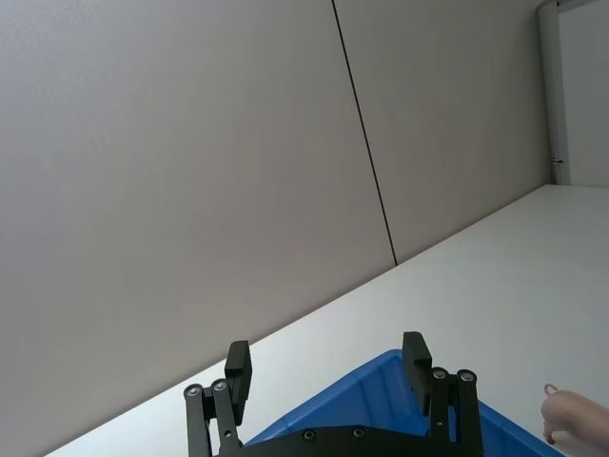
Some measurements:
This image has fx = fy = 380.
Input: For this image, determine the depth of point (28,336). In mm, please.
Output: It's about 416 mm away.
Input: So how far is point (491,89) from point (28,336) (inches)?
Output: Somewhere around 31.0 in.
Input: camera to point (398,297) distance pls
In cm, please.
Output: 55.2 cm.
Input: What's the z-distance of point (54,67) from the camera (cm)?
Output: 39.8 cm.
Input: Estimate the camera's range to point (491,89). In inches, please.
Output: 26.5 in.
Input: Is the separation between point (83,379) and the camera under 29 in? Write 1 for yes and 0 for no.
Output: 1
